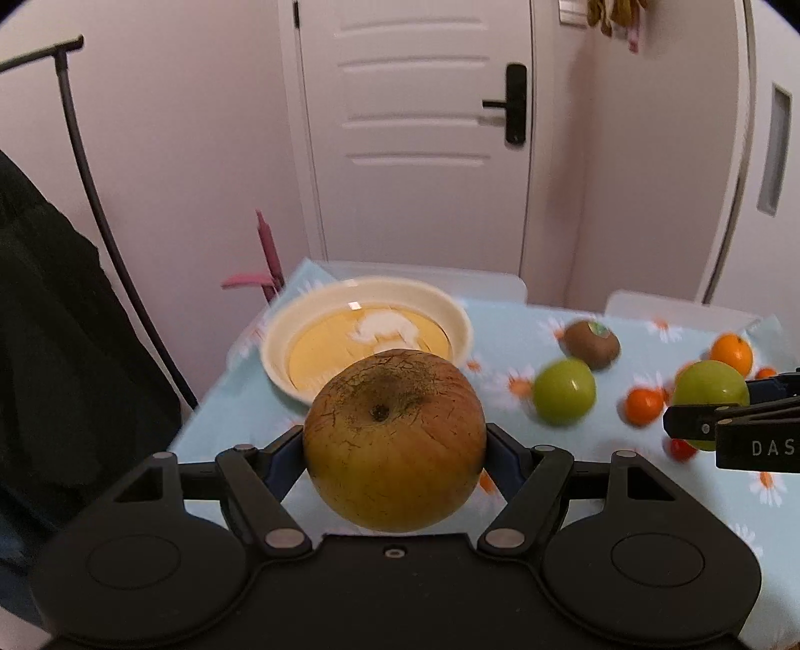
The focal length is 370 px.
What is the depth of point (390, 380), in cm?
12.8
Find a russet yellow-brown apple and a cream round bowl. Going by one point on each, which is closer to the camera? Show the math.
Russet yellow-brown apple: at (395, 432), depth ~ 11.3 cm
Cream round bowl: at (423, 299), depth ~ 41.0 cm
Compare the depths: 11.3 < 41.0
Answer: russet yellow-brown apple
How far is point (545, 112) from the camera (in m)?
0.93
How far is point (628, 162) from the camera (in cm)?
65.9
